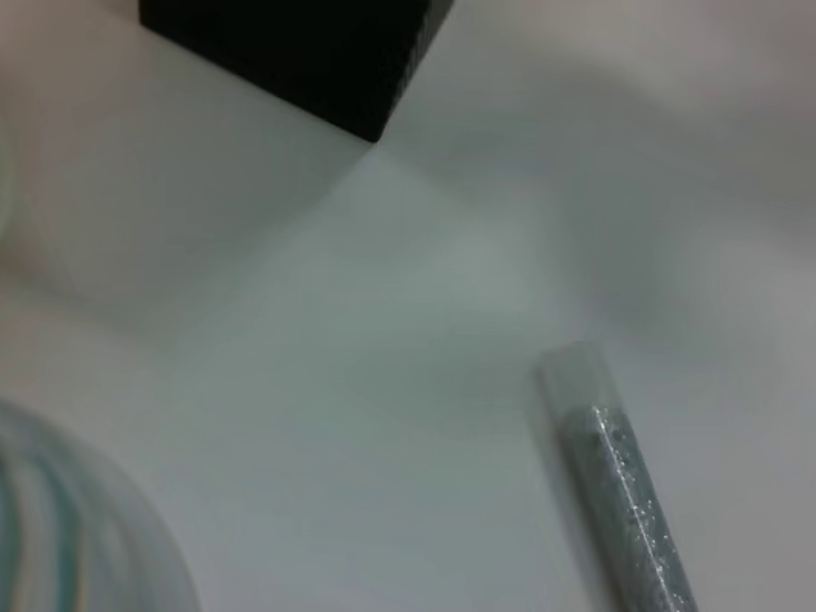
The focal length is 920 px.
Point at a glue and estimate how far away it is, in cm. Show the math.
Location: (634, 548)
Opposite edges: (598, 558), (668, 531)
Span in the image = sqrt((668 - 598)^2 + (558 - 531)^2) = 75 px
True span ≈ 1.6 cm
Distance from the camera = focal length * true span / span in the image = 920 * 1.6 / 75 = 19.6 cm
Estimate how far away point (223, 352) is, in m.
0.216
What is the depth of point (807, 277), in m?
0.246
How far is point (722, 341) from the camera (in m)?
0.236
